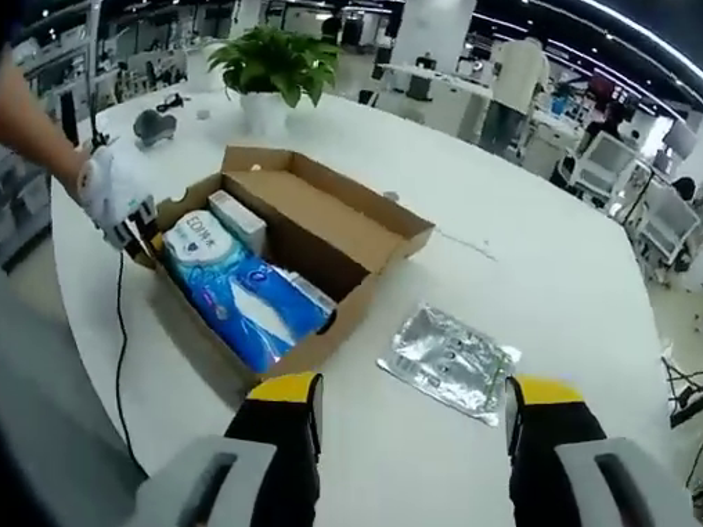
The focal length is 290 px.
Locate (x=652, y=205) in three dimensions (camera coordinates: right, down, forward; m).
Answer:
(2.511, -0.468, 1.434)

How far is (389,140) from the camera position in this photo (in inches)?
31.76

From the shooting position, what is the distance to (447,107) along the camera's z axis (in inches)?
106.07

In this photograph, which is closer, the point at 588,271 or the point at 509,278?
the point at 509,278

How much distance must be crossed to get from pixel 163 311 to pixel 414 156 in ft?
2.261

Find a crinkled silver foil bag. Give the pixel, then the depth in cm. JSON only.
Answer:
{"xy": [450, 361], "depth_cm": 32.2}

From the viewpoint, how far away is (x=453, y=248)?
18.85 inches

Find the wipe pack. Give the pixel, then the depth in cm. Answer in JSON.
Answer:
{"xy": [197, 244], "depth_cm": 32.2}

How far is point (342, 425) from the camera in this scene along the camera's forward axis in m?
0.260

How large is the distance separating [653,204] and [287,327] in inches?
113.15

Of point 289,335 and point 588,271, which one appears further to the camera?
point 588,271

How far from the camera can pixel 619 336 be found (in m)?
0.356

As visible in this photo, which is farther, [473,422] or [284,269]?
[284,269]

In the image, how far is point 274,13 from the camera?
4170 millimetres

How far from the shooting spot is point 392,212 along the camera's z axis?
1.402ft

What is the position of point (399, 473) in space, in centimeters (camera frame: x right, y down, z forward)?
(3.5, 20.3, 22.5)

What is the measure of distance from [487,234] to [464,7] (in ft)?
18.359

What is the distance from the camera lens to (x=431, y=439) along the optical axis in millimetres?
253

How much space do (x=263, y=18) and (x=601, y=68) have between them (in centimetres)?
680.1
